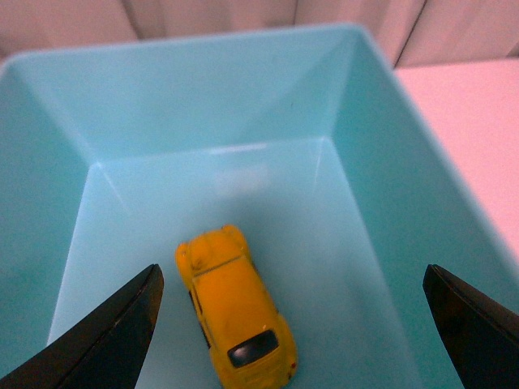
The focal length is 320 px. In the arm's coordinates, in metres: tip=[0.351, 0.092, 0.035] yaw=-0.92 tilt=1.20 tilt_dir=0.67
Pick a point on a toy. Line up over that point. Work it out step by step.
Toy: at (236, 308)
Spot straight below the gripper: (280, 341)
Error right in the picture ≈ -0.023 m
Error up in the picture ≈ 0.016 m
Picture right, in the arm's axes = (cos(yaw), sin(yaw)) = (cos(-0.92), sin(-0.92)) = (0.606, -0.796)
Picture up, in the arm's axes = (-sin(yaw), cos(yaw)) = (0.796, 0.606)
Move = error right * picture right + error up * picture up = -0.023 * (0.606, -0.796) + 0.016 * (0.796, 0.606) = (-0.001, 0.028) m
Goal = tip + move = (0.351, 0.092) + (-0.001, 0.028) = (0.350, 0.120) m
Distance to move = sqrt((-0.001)^2 + 0.028^2) = 0.028 m
Already lined up (within 0.02 m)? 0.028 >= 0.02, so no
